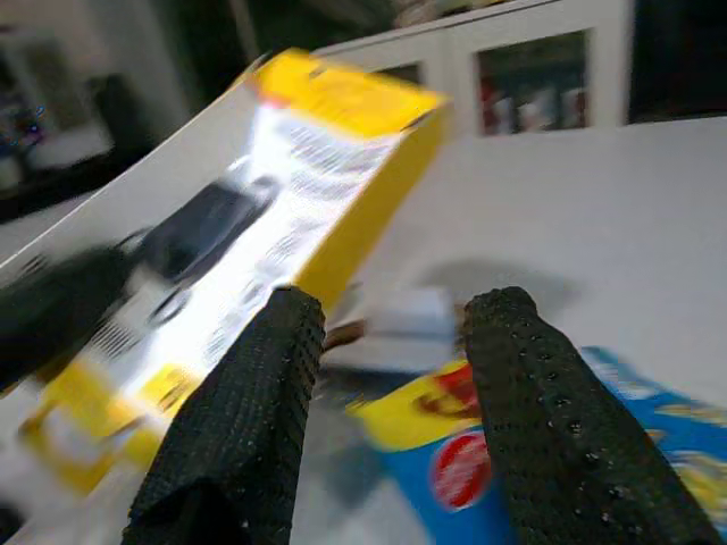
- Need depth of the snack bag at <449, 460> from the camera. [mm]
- Roughly 149 mm from the viewpoint.
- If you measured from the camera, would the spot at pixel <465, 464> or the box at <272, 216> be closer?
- The nearer one is the spot at pixel <465, 464>.
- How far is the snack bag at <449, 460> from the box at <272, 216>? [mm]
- Estimated: 125 mm.
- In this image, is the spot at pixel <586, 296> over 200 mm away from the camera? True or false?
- True.
